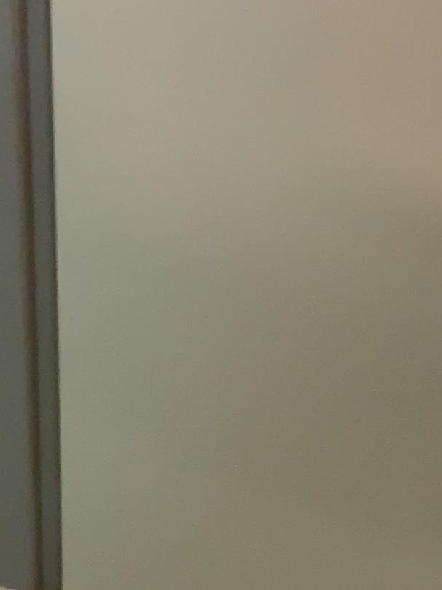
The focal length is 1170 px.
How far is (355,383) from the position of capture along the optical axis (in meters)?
1.87

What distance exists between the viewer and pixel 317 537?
200cm

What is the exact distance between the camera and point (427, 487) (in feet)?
6.17

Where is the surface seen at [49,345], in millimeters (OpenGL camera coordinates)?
(-308, -91, -2122)

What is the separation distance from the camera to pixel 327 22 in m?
1.68

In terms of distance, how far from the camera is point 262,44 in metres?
1.73

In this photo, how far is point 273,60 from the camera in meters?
1.73

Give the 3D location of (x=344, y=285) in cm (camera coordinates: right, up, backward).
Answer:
(19, 1, -181)

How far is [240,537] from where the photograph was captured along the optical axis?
6.78 feet

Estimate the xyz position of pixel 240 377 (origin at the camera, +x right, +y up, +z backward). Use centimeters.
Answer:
(3, -14, -195)

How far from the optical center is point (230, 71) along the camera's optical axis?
5.79 feet

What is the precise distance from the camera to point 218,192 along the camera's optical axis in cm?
184
